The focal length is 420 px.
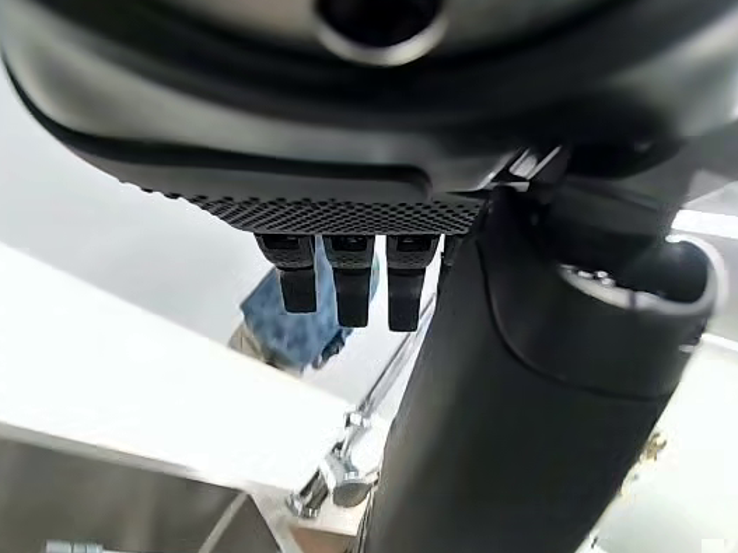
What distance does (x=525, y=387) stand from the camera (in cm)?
6.6

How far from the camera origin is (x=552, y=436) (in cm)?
6.7

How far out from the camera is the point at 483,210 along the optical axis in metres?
0.07

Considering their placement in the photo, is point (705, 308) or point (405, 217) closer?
point (705, 308)

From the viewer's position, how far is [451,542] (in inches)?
3.16

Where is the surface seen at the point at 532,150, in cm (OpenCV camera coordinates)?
(2.3, -1.7, 5.9)

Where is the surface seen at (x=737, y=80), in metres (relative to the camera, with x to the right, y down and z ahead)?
(0.041, -0.022, 0.047)

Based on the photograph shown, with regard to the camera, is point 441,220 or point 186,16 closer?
point 186,16

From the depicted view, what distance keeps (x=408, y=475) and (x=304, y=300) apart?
0.10 metres

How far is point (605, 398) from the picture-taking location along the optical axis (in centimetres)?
6.2

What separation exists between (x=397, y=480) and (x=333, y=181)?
63 mm

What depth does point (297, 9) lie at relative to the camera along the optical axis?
4.7cm

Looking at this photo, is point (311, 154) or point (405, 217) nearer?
point (311, 154)

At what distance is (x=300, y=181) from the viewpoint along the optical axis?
0.226ft

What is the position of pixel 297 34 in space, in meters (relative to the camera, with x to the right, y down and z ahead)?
(-0.008, -0.027, 0.050)

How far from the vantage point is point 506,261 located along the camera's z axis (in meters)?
0.07

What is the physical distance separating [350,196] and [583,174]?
0.04 m

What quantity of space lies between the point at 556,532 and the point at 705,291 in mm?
48

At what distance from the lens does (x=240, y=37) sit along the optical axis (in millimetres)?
51

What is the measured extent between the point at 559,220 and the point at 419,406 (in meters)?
0.04

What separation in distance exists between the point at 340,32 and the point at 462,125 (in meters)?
0.02
